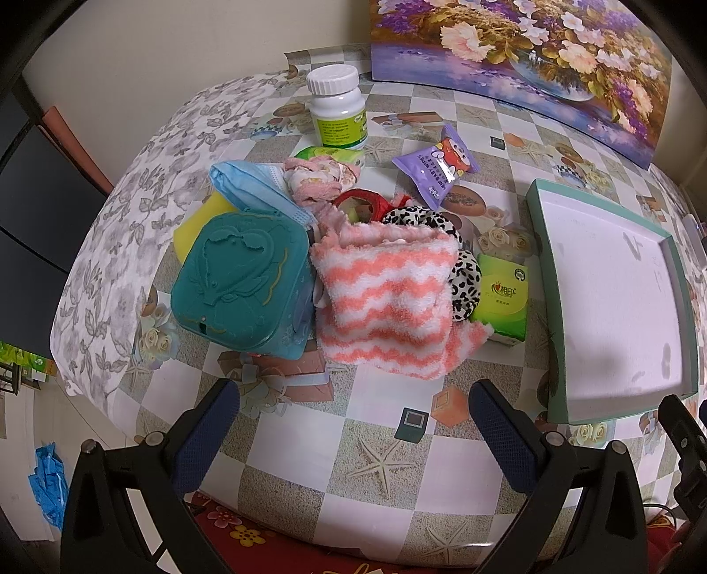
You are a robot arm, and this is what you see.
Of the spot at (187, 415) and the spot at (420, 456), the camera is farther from the spot at (420, 456).
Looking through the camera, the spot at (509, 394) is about 17.7 cm away.
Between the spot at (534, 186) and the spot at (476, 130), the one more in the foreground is the spot at (534, 186).
